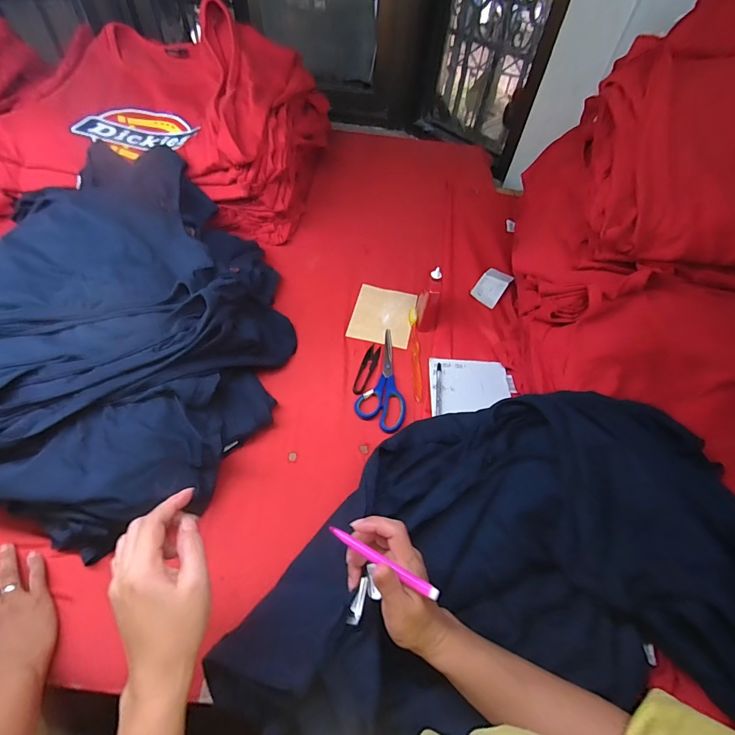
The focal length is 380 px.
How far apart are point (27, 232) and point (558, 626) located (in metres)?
0.865

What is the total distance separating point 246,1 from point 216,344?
3.851ft

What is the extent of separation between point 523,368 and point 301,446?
1.205ft

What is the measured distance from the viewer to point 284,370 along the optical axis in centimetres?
60.0

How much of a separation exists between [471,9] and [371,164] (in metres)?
0.579

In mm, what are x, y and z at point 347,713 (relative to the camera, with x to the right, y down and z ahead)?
(-18, 302, 331)

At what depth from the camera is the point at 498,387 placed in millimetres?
604

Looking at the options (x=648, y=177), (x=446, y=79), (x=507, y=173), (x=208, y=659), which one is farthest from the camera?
(x=446, y=79)

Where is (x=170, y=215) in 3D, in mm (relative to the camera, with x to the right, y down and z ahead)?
(-297, -229, 571)

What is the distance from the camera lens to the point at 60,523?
42.3 centimetres

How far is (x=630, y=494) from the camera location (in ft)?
1.329

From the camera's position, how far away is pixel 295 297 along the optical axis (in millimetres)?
687

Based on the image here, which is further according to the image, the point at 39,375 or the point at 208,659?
the point at 39,375

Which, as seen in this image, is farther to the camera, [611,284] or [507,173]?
[507,173]

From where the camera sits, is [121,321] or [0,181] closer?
[121,321]

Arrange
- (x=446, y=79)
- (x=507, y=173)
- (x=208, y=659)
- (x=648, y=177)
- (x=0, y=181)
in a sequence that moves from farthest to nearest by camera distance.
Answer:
(x=446, y=79) → (x=507, y=173) → (x=0, y=181) → (x=648, y=177) → (x=208, y=659)

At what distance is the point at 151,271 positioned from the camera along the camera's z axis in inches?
20.49

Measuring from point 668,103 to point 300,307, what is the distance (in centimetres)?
60.7

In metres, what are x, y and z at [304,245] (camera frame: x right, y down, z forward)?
(-0.128, -0.247, 0.767)

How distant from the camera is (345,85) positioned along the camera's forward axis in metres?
1.298

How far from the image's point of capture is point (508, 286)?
730mm

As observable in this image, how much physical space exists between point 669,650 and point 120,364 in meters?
0.668

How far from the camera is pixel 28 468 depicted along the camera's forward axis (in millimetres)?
416
